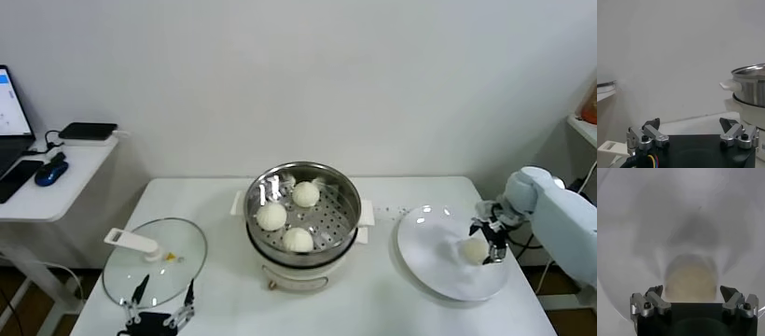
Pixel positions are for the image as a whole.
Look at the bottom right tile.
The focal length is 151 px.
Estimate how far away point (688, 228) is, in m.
0.24
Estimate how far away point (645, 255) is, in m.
0.24
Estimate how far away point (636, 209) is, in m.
0.22
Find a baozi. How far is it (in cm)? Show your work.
Pixel: (689, 279)
Edges: (665, 278), (718, 278)
Size in the image = 718 - 665 = 53 px
Physical size ≈ 9.0 cm
Depth = focal length * physical size / size in the image = 151 * 9.0 / 53 = 25.6 cm
